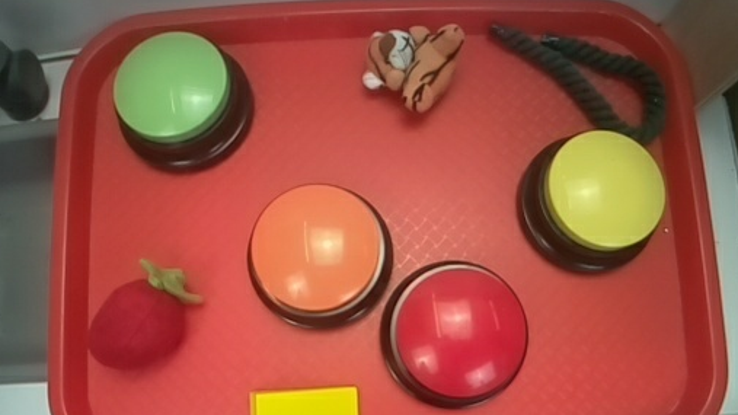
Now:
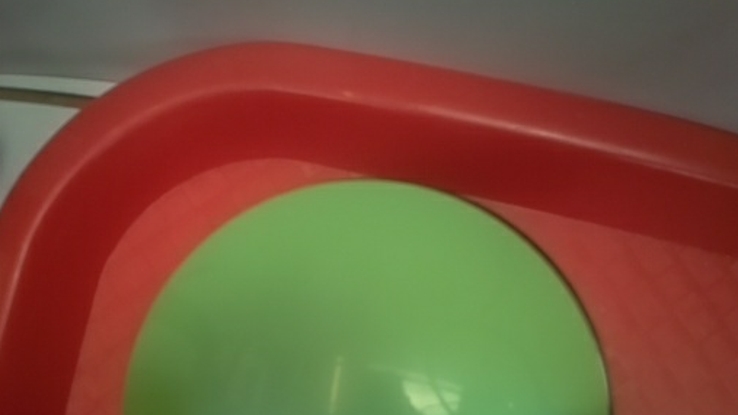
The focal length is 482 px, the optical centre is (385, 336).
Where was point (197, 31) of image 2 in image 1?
[112, 19]
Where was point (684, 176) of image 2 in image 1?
[261, 18]
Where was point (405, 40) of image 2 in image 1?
[172, 4]
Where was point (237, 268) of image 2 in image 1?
[136, 60]
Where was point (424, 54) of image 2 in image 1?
[179, 7]
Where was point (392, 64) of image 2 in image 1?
[171, 12]
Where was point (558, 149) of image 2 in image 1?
[223, 21]
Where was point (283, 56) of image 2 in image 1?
[139, 18]
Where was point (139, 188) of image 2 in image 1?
[104, 69]
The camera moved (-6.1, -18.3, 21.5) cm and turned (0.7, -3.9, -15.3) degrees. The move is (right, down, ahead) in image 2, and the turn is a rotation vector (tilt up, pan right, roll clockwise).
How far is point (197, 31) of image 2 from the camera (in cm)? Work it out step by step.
Same point in image 1: (112, 19)
Lens distortion: too large to triangulate
Depth by eye ≈ 9.6 cm
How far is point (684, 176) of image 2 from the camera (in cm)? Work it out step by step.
Same point in image 1: (261, 18)
Lens distortion: too large to triangulate
Depth by eye ≈ 8.9 cm
